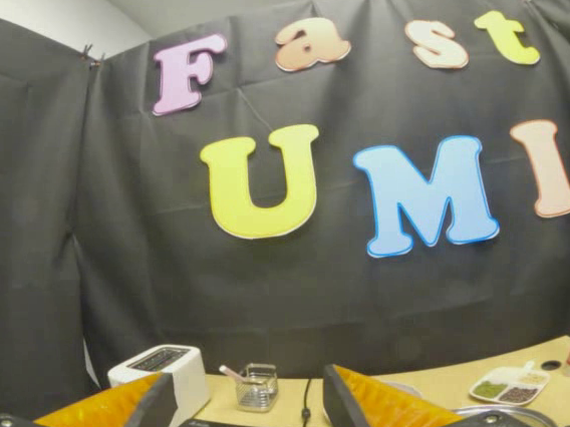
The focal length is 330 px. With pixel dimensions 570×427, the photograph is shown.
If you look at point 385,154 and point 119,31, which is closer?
point 385,154

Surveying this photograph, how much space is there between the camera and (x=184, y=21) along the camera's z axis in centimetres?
217.0

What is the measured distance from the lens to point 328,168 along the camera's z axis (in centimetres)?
86.4

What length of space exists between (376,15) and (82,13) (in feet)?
6.082

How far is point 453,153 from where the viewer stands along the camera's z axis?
2.603 feet

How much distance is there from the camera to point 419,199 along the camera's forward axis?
80.3 centimetres

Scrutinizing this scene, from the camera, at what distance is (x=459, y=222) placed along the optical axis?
780 millimetres

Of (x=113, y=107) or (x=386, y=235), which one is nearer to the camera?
(x=386, y=235)

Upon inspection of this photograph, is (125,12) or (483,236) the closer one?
(483,236)

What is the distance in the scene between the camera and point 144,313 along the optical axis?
36.44 inches

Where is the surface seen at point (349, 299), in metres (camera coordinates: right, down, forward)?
(0.177, 0.260, 0.822)

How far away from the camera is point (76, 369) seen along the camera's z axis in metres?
0.785

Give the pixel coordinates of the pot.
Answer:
(520,413)

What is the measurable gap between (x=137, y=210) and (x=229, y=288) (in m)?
0.419

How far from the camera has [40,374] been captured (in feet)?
2.127

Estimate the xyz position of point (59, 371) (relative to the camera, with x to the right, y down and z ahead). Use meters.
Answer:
(-0.705, 0.584, 0.719)

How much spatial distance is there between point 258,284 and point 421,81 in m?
0.838

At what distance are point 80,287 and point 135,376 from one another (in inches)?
24.68
